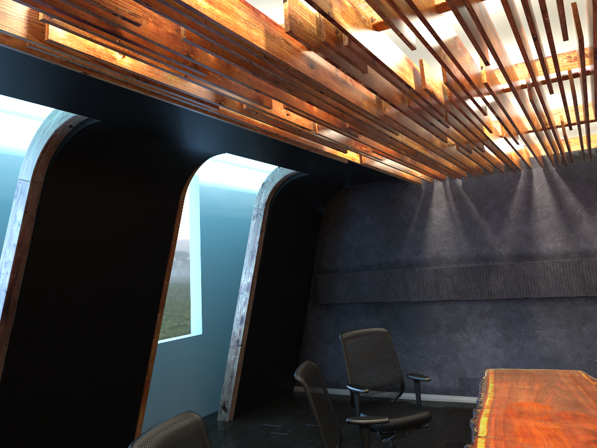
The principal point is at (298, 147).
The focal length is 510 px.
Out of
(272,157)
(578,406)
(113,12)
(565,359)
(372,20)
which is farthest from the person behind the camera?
(565,359)

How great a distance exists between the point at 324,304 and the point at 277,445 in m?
2.61

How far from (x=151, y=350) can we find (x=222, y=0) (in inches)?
167

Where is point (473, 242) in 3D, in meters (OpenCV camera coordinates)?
(2.40, 1.30, 7.00)

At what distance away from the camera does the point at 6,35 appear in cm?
233

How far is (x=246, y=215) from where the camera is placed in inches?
334

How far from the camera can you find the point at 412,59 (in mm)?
4471

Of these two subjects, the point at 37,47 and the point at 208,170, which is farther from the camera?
the point at 208,170

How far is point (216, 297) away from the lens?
24.5 ft

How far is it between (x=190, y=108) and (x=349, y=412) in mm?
5083

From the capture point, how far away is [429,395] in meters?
6.94

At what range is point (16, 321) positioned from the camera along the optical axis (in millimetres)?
3987

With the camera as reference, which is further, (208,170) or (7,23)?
(208,170)

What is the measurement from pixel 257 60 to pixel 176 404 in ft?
17.8

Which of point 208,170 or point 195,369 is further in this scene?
point 208,170

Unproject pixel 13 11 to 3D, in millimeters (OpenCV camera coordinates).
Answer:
(-1238, -590, 2222)

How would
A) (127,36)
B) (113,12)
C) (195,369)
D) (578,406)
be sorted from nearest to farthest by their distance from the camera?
(113,12)
(127,36)
(578,406)
(195,369)

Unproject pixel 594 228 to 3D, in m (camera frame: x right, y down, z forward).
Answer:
(3.66, 1.01, 6.32)

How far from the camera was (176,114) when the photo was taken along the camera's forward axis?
385 centimetres

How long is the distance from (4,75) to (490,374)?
4509 millimetres

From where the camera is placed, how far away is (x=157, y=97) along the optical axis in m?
3.12

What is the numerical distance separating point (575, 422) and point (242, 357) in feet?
14.5

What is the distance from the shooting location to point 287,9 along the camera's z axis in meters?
2.37
